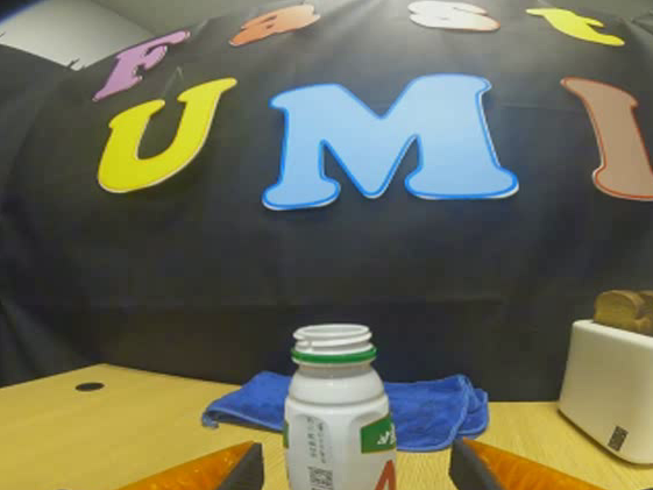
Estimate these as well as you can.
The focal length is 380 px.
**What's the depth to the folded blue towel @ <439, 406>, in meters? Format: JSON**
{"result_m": 0.408}

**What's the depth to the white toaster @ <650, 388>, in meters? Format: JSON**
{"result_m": 0.222}

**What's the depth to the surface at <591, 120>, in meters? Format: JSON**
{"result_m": 0.481}

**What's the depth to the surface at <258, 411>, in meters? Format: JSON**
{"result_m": 0.424}

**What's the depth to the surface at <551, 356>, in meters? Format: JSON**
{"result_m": 0.453}

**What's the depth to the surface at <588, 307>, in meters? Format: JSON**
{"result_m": 0.441}

